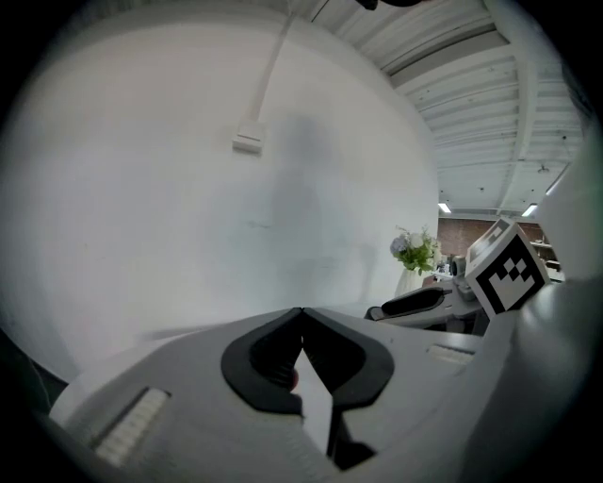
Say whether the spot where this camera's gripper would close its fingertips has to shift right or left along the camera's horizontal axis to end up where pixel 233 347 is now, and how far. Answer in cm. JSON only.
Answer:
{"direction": "left", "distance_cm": 4.0}

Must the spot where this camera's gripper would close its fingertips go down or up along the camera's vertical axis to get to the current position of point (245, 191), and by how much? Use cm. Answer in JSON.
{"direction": "up", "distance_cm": 19.5}

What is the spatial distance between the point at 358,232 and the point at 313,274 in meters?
0.283

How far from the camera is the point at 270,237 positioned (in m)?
0.438

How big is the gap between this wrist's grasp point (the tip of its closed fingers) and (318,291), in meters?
0.467

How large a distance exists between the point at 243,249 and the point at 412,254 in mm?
566

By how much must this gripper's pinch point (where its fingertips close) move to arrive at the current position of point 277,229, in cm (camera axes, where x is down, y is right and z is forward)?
(-8.7, -8.0, 33.6)

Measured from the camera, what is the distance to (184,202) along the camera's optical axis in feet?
1.034

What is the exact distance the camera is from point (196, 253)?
0.343 metres

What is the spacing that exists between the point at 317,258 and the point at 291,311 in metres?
0.431

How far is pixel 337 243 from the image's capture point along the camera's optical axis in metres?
0.563

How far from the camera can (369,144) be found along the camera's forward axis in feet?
1.987

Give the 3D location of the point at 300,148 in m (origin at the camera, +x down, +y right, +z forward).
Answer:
(-0.322, 0.000, 0.447)

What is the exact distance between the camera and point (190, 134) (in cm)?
29.0

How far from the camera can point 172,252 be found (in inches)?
12.29

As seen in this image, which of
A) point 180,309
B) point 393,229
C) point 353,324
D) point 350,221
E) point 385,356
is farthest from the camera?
point 393,229

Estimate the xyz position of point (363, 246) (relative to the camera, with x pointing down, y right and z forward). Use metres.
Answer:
(0.031, 0.299, 0.637)

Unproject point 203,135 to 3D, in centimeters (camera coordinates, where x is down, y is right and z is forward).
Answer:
(-30.4, -28.1, 30.7)

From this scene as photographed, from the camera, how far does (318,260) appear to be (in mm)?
529

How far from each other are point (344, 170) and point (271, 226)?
0.386 m

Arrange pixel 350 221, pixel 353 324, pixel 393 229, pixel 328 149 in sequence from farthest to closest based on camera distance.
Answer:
pixel 393 229
pixel 350 221
pixel 328 149
pixel 353 324

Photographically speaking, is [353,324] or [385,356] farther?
[353,324]

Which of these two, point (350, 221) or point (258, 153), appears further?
point (350, 221)

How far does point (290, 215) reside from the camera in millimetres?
461

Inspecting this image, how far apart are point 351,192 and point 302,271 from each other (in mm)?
386

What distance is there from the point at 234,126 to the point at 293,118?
215 mm

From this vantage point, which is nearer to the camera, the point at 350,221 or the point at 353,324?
the point at 353,324
